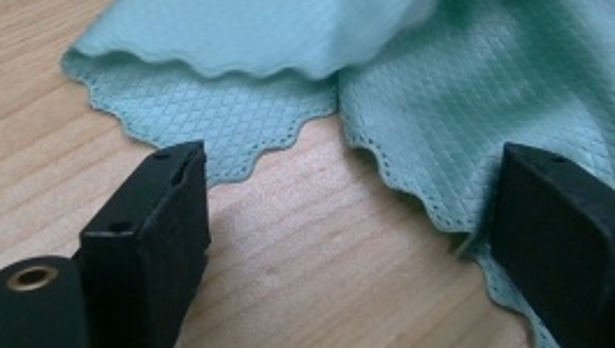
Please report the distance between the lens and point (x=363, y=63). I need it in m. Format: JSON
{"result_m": 0.107}
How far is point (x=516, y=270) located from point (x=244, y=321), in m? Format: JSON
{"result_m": 0.051}
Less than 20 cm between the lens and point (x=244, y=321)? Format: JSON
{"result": true}
